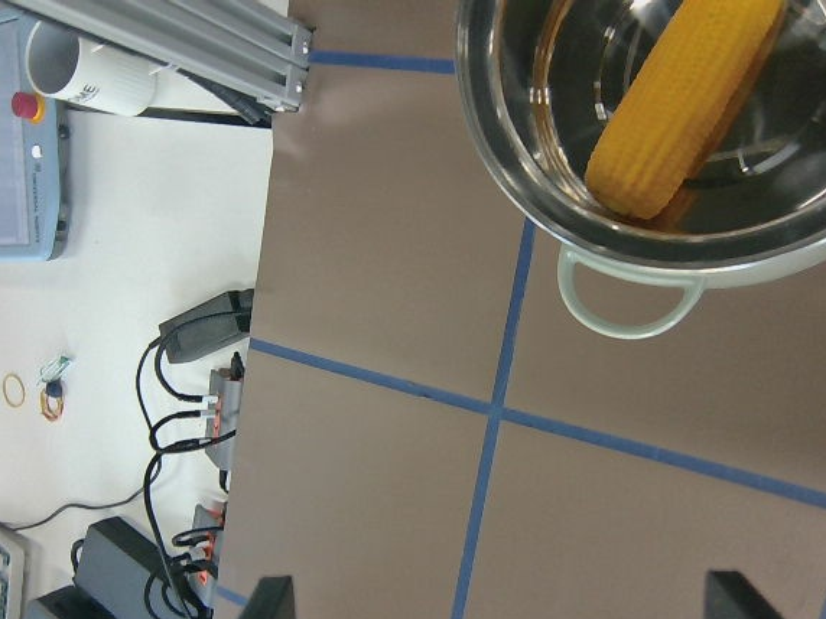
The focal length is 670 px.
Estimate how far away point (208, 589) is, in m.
0.677
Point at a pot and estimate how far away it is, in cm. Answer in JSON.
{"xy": [750, 234], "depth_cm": 30.2}
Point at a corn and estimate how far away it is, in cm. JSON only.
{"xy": [683, 101], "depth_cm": 34.8}
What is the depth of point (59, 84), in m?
0.670
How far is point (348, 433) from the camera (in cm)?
55.2
